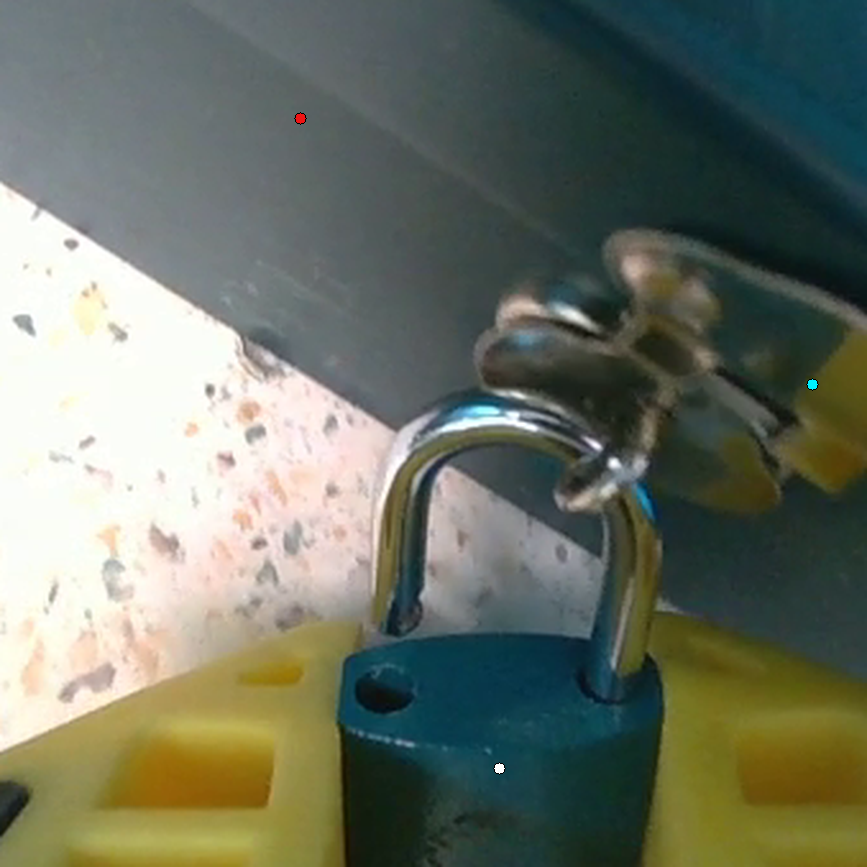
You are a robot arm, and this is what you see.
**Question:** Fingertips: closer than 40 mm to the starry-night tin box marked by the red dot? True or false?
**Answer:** false

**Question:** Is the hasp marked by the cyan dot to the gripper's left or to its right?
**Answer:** right

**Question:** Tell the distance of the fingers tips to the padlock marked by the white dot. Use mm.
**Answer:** approximately 24 mm

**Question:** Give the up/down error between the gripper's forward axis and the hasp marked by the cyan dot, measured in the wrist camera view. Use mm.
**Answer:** up by 46 mm

